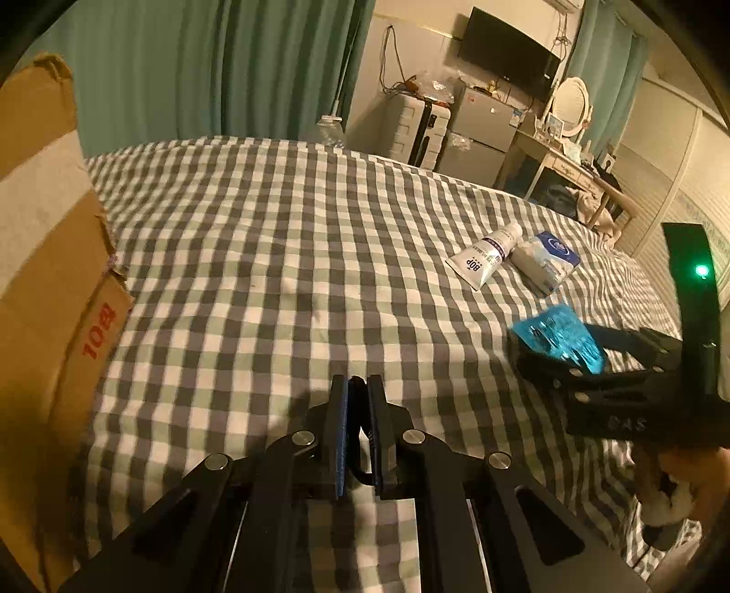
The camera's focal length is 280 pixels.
depth of the point at (459, 248) (inches): 8.5
depth of the point at (358, 370) (inches): 5.3
measured depth of the point at (565, 281) (inches): 8.6
d(the point at (436, 166), the point at (565, 281)) (inches): 55.2
depth to the point at (389, 516) (inches): 3.7
distant one of the point at (436, 166), the point at (126, 386): point at (436, 166)
